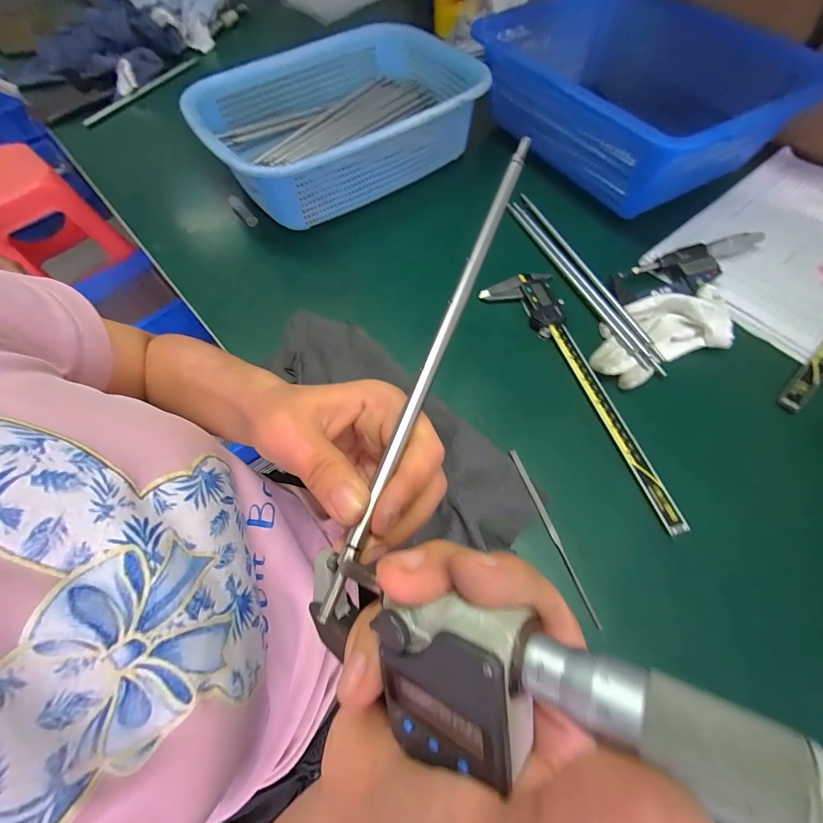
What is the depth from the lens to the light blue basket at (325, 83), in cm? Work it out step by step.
Opposite edges: (219, 160), (489, 71)
True size parallel to the image plane ≈ 36.6 cm
Size in pixels = √((489 - 219)² + (160 - 71)²) = 284 px
Focal length ≈ 370 px
Depth = focal length × true size / size in pixels = 370 × 36.6 / 284 = 47.7 cm
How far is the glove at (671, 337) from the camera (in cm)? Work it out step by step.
Opposite edges: (589, 365), (727, 306)
True size parallel to the image plane ≈ 14.4 cm
Size in pixels = √((727 - 589)² + (365 - 306)²) = 150 px
Depth = focal length × true size / size in pixels = 370 × 14.4 / 150 = 35.5 cm
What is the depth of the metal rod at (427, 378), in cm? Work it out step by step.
Opposite edges: (528, 138), (319, 621)
True size parallel to the image plane ≈ 25.1 cm
Size in pixels = √((528 - 319)² + (621 - 138)²) = 526 px
Depth = focal length × true size / size in pixels = 370 × 25.1 / 526 = 17.7 cm
